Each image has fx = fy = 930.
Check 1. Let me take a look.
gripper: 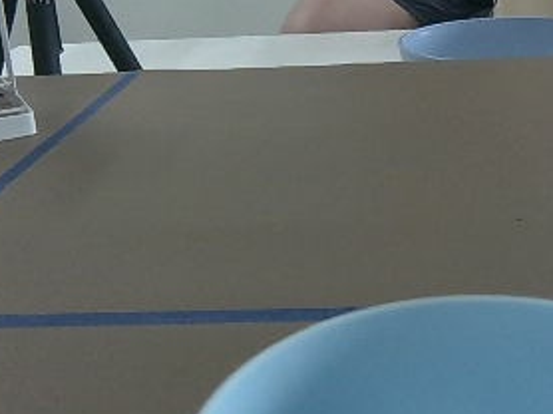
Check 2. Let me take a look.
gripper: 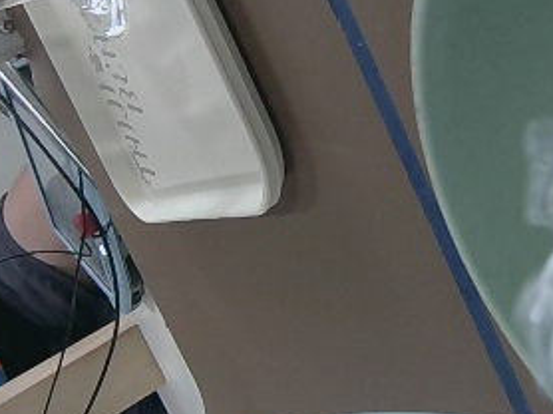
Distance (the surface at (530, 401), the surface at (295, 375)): 0.20 m.
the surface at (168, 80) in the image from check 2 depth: 0.44 m.
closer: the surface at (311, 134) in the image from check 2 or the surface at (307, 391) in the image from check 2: The surface at (311, 134) in the image from check 2.
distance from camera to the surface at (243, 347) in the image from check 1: 0.32 m.
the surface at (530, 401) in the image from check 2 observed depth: 0.30 m.
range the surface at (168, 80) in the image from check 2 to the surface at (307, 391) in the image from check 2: 0.18 m.
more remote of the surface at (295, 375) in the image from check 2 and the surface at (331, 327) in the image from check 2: The surface at (295, 375) in the image from check 2.
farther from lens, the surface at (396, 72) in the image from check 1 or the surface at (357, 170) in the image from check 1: The surface at (396, 72) in the image from check 1.
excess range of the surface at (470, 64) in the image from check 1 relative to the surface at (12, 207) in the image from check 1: 0.21 m.
